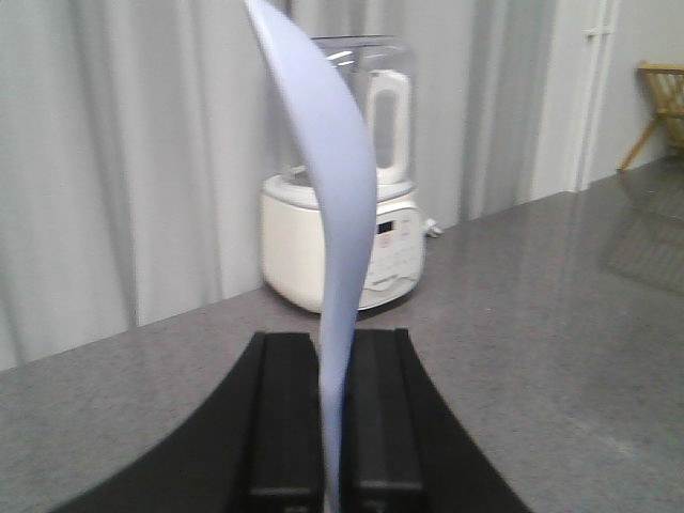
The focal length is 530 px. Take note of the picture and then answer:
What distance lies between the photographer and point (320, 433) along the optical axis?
85mm

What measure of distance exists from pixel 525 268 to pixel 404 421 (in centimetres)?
84.6

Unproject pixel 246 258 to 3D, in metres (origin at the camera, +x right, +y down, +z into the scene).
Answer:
(-0.123, 0.034, 0.807)

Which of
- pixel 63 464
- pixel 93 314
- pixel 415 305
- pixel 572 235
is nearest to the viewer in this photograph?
pixel 63 464

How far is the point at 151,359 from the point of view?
25.92 inches

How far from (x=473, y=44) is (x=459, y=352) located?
0.598m

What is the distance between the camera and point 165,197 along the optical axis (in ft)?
2.342

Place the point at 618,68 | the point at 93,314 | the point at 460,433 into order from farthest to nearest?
the point at 618,68 > the point at 93,314 > the point at 460,433

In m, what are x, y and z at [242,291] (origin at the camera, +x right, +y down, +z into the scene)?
(-0.132, 0.086, 0.823)

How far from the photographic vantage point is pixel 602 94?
1179mm

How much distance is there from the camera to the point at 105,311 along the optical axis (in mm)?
716

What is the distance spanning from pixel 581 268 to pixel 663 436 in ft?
1.265

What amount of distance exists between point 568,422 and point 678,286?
0.407 m

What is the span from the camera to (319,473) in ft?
0.250

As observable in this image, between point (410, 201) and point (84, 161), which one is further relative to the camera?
point (410, 201)

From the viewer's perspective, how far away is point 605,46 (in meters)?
1.139

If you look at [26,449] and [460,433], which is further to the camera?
[26,449]

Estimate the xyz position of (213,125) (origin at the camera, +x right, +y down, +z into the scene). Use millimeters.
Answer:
(-157, -152, 731)

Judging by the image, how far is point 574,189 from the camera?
124.3 centimetres

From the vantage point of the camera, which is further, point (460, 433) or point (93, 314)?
point (93, 314)

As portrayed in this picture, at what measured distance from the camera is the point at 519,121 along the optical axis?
1.112 metres

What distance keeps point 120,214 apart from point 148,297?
0.123 metres

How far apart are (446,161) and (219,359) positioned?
1.902 ft
